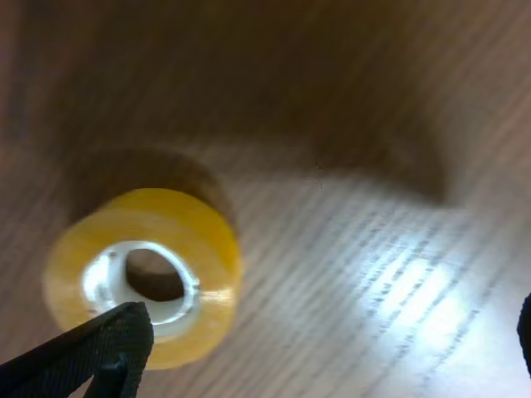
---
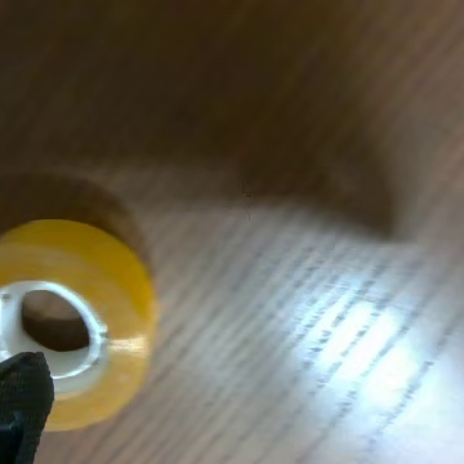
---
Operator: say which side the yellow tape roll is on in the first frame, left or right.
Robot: Left
